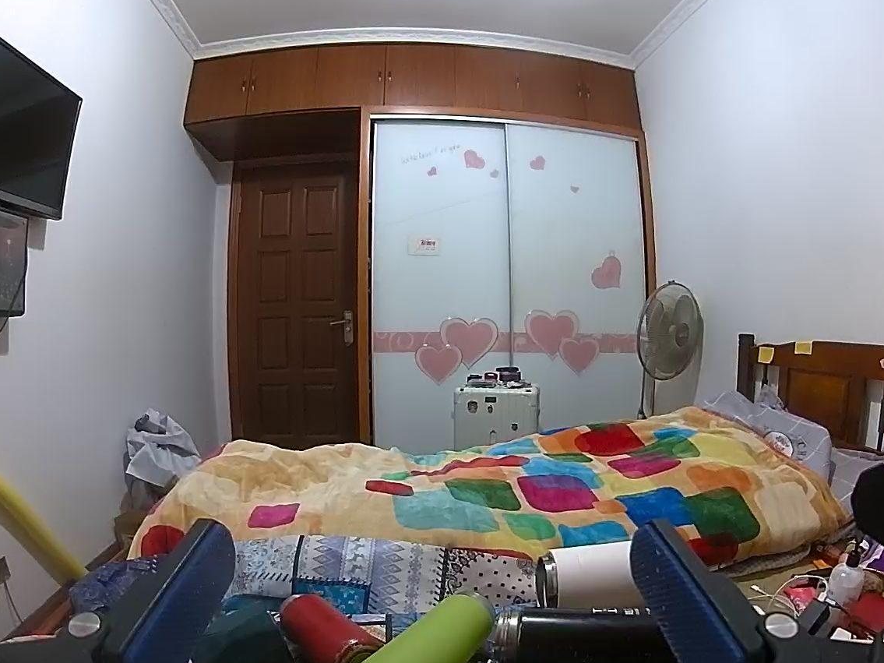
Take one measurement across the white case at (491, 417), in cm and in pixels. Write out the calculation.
Physical size ≈ 36.5 cm
Edge pixels: (453, 417), (538, 417)
Size in the image = 538 − 453 = 85 px
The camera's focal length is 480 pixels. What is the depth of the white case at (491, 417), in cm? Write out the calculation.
Depth = focal length × physical size / size in the image = 480 × 36.5 / 85 = 206.1 cm
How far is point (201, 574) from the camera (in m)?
0.091
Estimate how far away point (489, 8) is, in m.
1.875
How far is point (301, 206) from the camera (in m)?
2.816
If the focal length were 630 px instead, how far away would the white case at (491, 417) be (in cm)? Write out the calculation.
Depth = focal length × physical size / size in the image = 630 × 36.5 / 85 = 270.5 cm
